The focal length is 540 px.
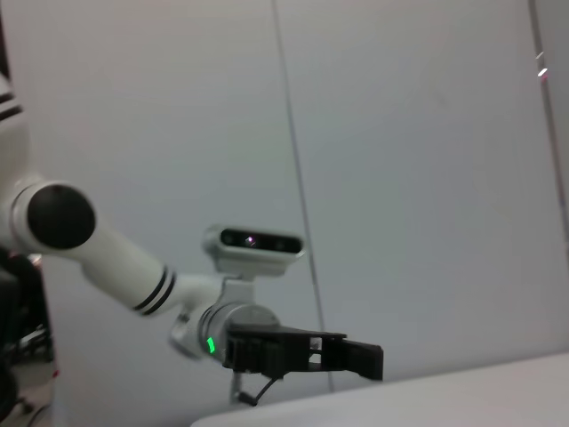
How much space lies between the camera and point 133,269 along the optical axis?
0.53 m

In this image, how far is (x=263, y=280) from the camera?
2.854ft

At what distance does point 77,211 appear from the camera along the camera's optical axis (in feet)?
1.57

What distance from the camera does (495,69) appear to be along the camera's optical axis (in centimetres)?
89.8

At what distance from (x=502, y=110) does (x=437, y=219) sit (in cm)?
21.0

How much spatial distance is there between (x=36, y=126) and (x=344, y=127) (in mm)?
475

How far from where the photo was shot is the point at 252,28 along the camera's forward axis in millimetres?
856

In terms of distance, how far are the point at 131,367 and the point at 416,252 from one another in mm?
491

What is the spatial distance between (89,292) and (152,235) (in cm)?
12.8

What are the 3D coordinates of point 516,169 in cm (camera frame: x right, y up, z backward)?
(37.5, 7.5, -90.3)

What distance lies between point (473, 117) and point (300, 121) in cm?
28.7

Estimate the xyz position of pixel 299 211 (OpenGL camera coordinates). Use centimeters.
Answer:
(1.4, 0.5, -86.7)

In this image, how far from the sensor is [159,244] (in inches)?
33.28

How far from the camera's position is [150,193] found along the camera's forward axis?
84.2 centimetres

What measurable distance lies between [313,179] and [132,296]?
0.41 m

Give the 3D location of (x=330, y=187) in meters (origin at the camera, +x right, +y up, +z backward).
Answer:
(0.065, 0.045, -0.873)

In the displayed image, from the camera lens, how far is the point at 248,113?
0.86 metres

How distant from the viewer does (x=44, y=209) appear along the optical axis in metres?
0.46
